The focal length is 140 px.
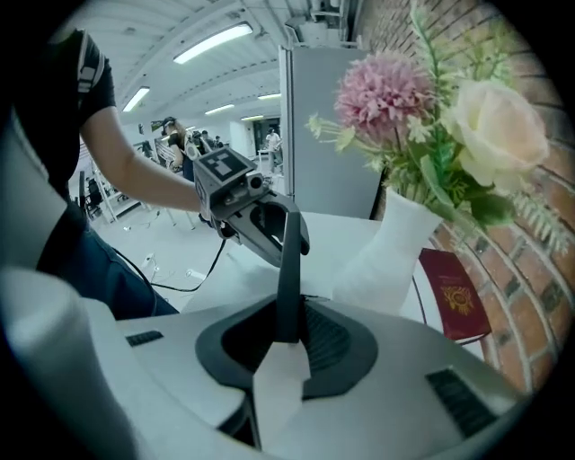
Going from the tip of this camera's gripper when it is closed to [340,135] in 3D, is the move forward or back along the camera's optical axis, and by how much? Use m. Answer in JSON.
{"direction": "back", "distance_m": 0.038}

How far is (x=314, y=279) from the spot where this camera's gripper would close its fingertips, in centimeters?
17.6

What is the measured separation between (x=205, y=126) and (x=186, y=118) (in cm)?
78.4

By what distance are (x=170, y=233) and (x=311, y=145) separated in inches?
101.89

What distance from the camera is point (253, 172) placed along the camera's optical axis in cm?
18.5

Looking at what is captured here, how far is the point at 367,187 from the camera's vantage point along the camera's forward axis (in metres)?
0.68

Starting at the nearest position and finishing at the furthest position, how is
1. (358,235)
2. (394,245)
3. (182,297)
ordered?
(394,245) → (358,235) → (182,297)

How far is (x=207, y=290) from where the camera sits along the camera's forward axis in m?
0.24

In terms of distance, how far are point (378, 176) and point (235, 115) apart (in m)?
5.00

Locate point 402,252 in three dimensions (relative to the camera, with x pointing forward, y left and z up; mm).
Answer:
(101, -106, -25)

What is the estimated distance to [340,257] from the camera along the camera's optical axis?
0.31 m

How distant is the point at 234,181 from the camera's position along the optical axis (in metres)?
0.18

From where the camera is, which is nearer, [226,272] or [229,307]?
[229,307]

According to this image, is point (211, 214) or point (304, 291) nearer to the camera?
point (211, 214)

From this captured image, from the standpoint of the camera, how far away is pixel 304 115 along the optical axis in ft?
1.84

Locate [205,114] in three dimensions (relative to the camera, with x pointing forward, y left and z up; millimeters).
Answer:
(3470, 2866, 3893)

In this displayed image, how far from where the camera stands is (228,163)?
0.579ft

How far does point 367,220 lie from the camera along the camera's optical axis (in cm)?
44.6

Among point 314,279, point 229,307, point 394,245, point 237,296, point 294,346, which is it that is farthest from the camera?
point 314,279

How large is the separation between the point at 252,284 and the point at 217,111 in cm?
557.2

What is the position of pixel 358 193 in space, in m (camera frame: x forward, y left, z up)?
(0.715, -0.406, 0.187)

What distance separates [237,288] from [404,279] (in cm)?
27.1

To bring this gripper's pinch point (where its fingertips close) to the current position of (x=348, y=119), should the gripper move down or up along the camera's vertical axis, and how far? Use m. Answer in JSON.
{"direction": "up", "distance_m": 0.114}

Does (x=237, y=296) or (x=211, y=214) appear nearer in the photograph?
(x=211, y=214)

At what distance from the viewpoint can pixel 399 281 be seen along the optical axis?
0.11 metres

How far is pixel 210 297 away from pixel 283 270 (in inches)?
8.56

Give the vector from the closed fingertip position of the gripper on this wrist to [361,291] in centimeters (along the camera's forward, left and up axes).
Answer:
(3.8, -9.8, -2.8)
